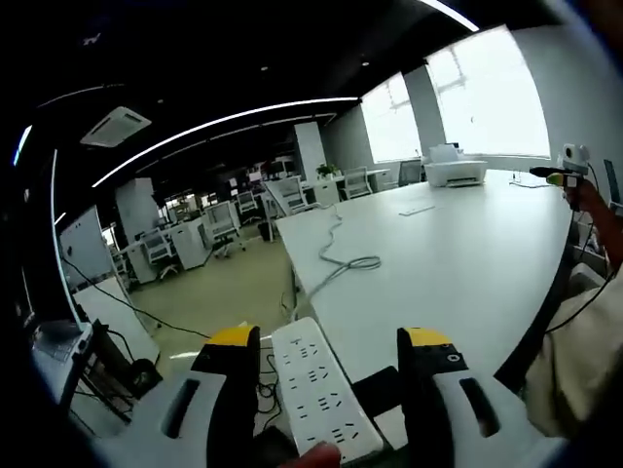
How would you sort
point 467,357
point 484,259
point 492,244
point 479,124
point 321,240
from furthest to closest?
point 479,124, point 321,240, point 492,244, point 484,259, point 467,357

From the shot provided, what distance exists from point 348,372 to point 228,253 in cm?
357.9

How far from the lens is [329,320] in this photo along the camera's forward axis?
11.81 inches

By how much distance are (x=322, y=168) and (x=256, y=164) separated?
2.516 metres

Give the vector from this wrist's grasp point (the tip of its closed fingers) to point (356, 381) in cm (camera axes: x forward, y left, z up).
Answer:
(6.0, -3.8, -11.4)

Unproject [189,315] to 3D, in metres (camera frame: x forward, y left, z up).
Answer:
(1.613, 1.367, -0.814)

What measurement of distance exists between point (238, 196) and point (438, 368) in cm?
556.8

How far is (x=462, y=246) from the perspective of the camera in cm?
40.6

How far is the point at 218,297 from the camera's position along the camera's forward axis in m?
1.892

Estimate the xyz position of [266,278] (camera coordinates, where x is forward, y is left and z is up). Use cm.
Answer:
(216.9, 65.1, -48.5)

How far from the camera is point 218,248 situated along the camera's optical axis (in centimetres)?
364.2

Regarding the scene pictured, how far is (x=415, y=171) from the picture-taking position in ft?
9.284

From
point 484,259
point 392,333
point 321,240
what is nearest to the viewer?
point 392,333

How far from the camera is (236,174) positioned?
5121mm

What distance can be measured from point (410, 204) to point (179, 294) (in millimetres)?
2713

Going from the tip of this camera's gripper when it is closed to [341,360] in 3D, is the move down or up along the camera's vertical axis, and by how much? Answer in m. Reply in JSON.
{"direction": "down", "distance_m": 0.106}

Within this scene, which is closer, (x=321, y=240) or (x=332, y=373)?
(x=332, y=373)

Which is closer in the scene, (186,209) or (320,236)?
(320,236)

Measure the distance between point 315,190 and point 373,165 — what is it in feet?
7.170

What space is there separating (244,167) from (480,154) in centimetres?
543.8

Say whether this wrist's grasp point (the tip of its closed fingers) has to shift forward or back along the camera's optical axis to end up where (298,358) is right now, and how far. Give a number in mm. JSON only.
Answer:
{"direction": "forward", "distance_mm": 99}

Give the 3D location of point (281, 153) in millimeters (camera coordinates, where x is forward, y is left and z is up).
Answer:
(5538, 1256, 2340)

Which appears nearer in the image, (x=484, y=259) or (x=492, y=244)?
(x=484, y=259)

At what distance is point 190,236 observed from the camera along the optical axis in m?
2.771

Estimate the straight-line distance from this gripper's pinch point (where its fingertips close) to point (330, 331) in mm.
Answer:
178

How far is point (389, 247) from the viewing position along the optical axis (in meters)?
0.505

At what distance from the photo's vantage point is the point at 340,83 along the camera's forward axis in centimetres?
331.2
